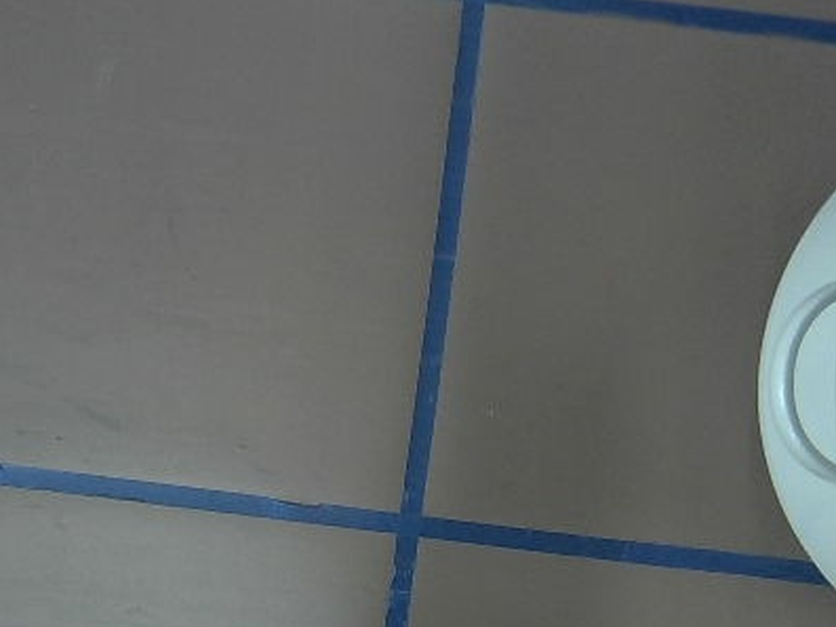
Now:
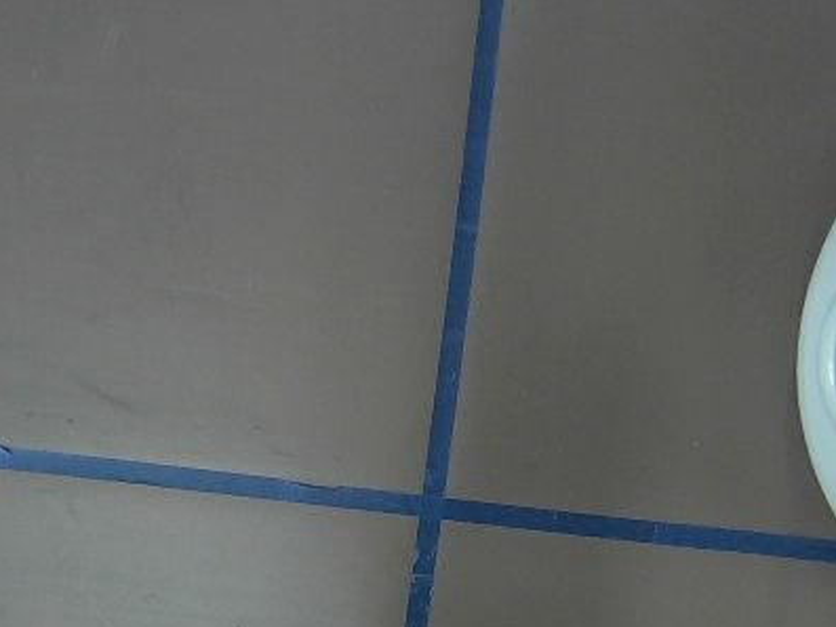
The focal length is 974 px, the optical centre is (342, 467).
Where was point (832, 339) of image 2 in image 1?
[783, 363]
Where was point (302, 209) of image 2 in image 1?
[286, 237]
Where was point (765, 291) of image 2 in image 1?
[729, 320]
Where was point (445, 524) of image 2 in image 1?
[421, 542]
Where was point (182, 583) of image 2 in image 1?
[166, 597]
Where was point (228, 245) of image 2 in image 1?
[215, 270]
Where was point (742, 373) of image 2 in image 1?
[707, 398]
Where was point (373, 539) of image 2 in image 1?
[352, 556]
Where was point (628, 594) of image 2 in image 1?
[599, 610]
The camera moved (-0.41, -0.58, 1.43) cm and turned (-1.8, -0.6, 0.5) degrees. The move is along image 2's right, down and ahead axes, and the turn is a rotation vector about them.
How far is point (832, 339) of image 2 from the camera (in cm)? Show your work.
Match in image 1: (783, 363)
Lens distortion: small
Corrected for the turn = (783, 363) rotated by (1.8, 0.6, -0.5) degrees = (796, 327)
Parallax in x = 796 − 832 = -36 px
Pixels from centre = 796 − 342 = 454 px
Depth = (focal length × move right − pixels from centre × move ahead) / parallax = (974 × (-0.41) − 454 × 1.43) / (-36) = (-399.34 − 649.22) / (-36) = -1048.56 / (-36) = 29.1 cm
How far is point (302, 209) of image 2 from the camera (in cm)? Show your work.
Match in image 1: (286, 237)
Lens distortion: small
Corrected for the turn = (286, 237) rotated by (1.8, 0.6, -0.5) degrees = (294, 205)
Parallax in x = 294 − 302 = -8 px, too small to triangulate
Depth by eye ≈ 41.6 cm
